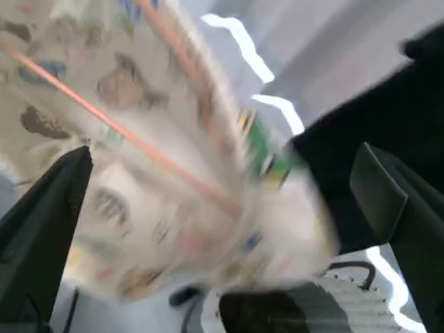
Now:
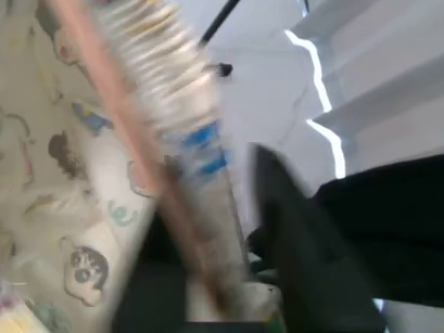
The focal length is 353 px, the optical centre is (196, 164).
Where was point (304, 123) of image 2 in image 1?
[251, 99]
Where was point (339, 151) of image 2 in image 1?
[292, 113]
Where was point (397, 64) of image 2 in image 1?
[317, 16]
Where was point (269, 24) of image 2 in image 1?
[187, 15]
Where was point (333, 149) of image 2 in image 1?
[285, 113]
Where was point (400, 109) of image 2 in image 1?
[333, 57]
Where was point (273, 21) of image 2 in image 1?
[189, 11]
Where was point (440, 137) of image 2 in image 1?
[377, 71]
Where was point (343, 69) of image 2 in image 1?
[270, 37]
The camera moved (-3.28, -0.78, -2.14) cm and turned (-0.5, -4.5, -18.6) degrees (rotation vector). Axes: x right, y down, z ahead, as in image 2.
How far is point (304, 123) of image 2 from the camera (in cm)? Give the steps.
Same point in image 1: (251, 99)
Lens distortion: small
Corrected for the turn = (251, 99) rotated by (0.5, 4.5, 18.6) degrees = (298, 121)
Disparity in x = 298 - 304 = -6 px, too small to triangulate
Depth by eye ≈ 145.1 cm
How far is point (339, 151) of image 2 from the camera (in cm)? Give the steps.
Same point in image 1: (292, 113)
Lens distortion: small
Corrected for the turn = (292, 113) rotated by (0.5, 4.5, 18.6) degrees = (334, 147)
Disparity in x = 334 - 339 = -5 px, too small to triangulate
Depth by eye ≈ 147.3 cm
